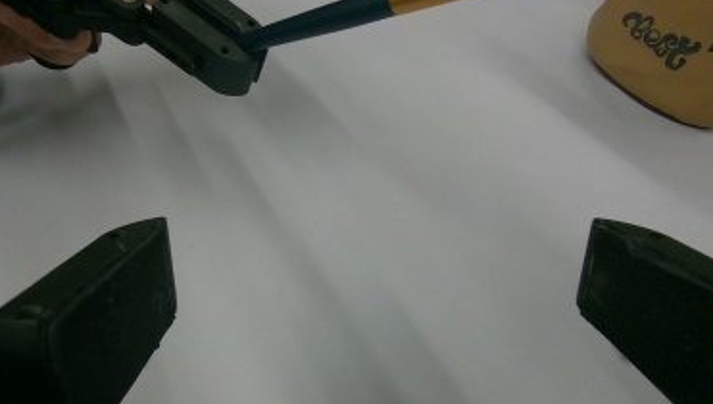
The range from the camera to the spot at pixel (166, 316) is 0.08 metres.
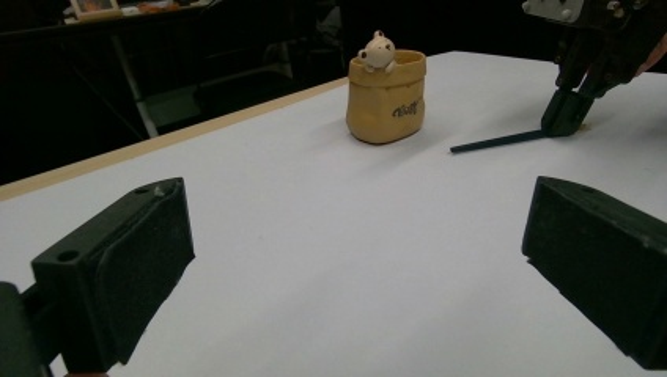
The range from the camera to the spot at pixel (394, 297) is 0.19 metres.
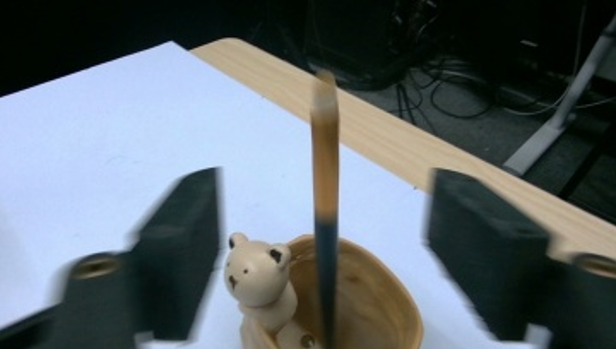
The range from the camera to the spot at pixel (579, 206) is 1.21 metres.
